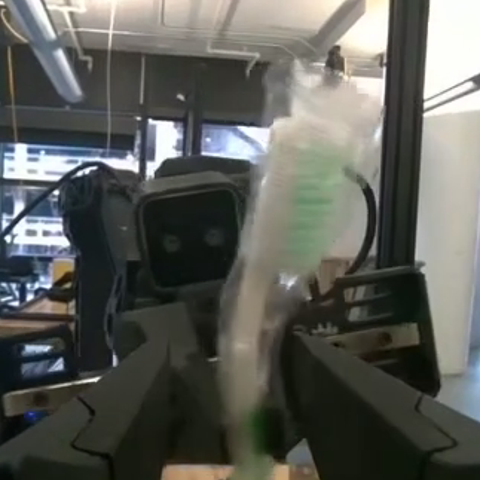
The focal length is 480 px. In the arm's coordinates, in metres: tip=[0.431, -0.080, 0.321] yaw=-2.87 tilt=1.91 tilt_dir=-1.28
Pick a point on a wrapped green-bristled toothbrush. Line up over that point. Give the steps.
Wrapped green-bristled toothbrush: pixel (287, 251)
Spot straight below the gripper: (237, 354)
Error right in the image ≈ 0.008 m
Error up in the image ≈ -0.011 m (as if seen from straight overhead; perspective puts the point's pixel above the landing spot)
Image right, in the arm's axes = (cos(yaw), sin(yaw)) = (cos(-2.87), sin(-2.87)) = (-0.963, -0.268)
Image up, in the arm's axes = (-sin(yaw), cos(yaw)) = (0.268, -0.963)
Move = error right × image right + error up × image up = 0.008 × (-0.963, -0.268) + (-0.011) × (0.268, -0.963) = (-0.011, 0.008) m
Goal = tip + move = (0.431, -0.080) + (-0.011, 0.008) = (0.420, -0.072) m
Length of the move = √((-0.011)² + 0.008²) = 0.014 m
Lined up to begin with (within 0.02 m)? 0.014 < 0.02, so yes
